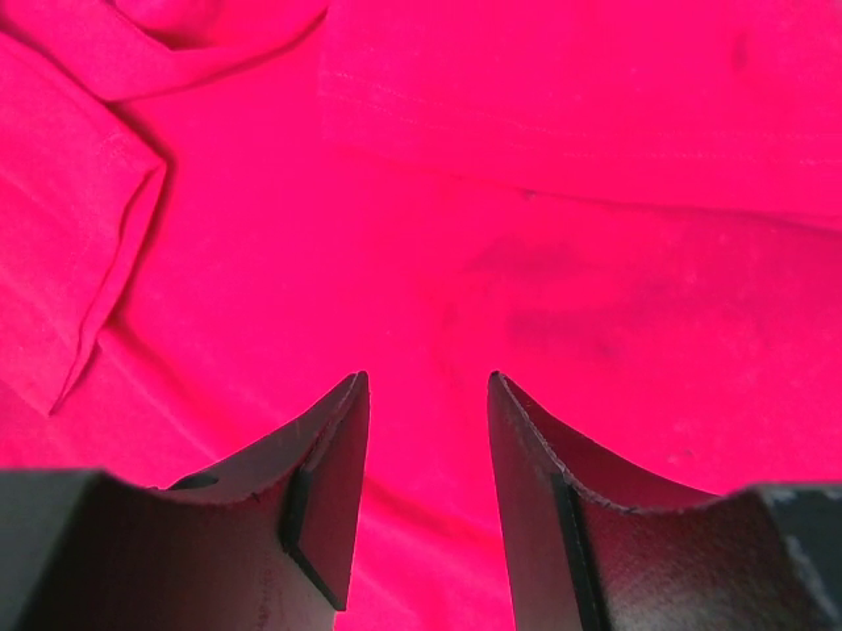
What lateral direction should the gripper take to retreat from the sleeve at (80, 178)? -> Right.
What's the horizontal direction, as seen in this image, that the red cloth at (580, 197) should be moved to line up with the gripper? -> Left.
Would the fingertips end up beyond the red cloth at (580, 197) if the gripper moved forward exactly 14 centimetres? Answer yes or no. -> Yes.
